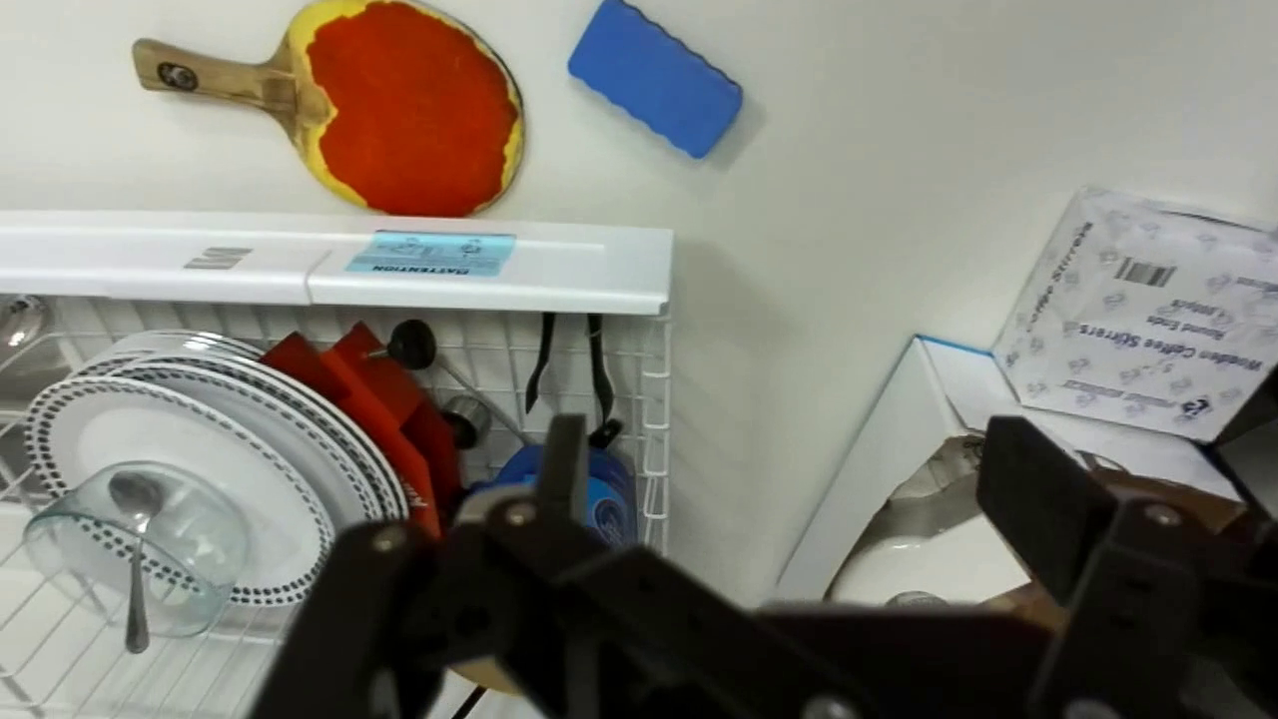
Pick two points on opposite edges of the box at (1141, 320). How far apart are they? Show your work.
Actual span: about 15.3 cm
Opposite edges: (1121, 423), (1166, 203)
Span in the image = sqrt((1166 - 1121)^2 + (423 - 203)^2) = 225 px
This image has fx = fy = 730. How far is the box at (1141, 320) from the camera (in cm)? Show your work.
Distance = focal length * actual span / span in the image = 730 * 15.3 / 225 = 49.6 cm
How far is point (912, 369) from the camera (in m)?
0.570
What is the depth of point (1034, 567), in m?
0.138
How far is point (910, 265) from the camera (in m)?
0.543
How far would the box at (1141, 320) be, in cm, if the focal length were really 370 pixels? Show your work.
Distance = focal length * actual span / span in the image = 370 * 15.3 / 225 = 25.2 cm
